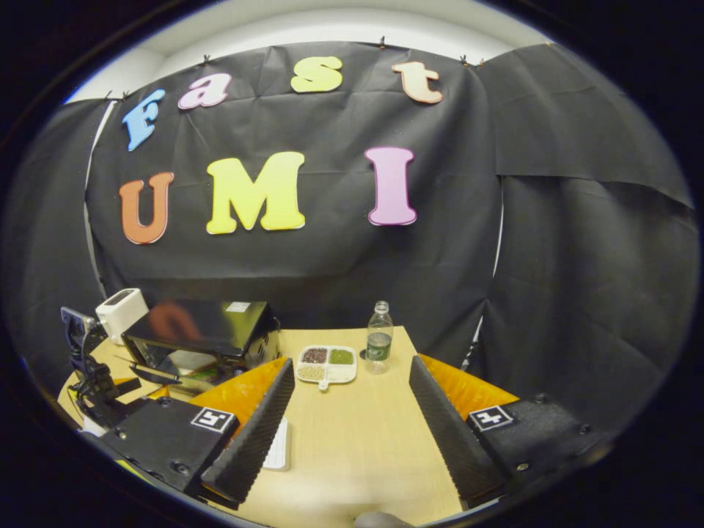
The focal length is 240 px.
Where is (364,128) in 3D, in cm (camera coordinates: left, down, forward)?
(-4.4, -50.6, 66.0)

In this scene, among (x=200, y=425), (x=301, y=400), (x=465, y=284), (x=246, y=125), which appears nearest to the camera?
(x=200, y=425)

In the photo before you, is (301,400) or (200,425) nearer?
(200,425)

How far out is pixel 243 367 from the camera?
349mm

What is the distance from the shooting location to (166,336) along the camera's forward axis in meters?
0.348

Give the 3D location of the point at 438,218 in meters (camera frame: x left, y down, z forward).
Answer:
(-0.293, -0.177, 0.753)

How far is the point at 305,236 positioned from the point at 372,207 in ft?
0.789

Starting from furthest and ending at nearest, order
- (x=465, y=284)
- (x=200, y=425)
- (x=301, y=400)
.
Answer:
(x=465, y=284)
(x=301, y=400)
(x=200, y=425)

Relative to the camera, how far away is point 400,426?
36.4cm

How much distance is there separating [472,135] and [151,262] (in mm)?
1350

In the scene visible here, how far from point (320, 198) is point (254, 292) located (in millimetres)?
427

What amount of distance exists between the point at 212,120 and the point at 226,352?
0.847m

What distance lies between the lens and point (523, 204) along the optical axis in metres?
0.616

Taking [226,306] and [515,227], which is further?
[515,227]

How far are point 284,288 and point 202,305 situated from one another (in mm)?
312

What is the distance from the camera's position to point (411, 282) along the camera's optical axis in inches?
31.83

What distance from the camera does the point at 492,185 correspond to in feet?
2.342

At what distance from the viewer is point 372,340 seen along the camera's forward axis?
523mm

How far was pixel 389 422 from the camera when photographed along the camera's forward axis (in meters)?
0.378

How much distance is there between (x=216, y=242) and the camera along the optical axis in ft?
2.314

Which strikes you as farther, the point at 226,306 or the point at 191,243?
the point at 191,243

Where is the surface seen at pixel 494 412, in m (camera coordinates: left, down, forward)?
(-0.058, 0.066, 0.062)

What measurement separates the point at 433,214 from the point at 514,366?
69.3cm
